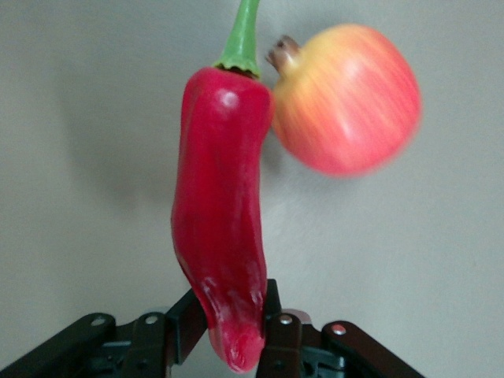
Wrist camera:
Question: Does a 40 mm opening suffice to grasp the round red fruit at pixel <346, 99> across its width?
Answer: No

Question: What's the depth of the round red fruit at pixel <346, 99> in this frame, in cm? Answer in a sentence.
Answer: From where the picture was taken, the round red fruit at pixel <346, 99> is about 13.5 cm away.

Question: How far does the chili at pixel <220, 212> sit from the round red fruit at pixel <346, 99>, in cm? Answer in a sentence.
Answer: Measured point to point, the round red fruit at pixel <346, 99> and the chili at pixel <220, 212> are 7.7 cm apart.

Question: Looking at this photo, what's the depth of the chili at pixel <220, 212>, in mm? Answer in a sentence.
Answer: The estimated depth of the chili at pixel <220, 212> from the camera is 103 mm.

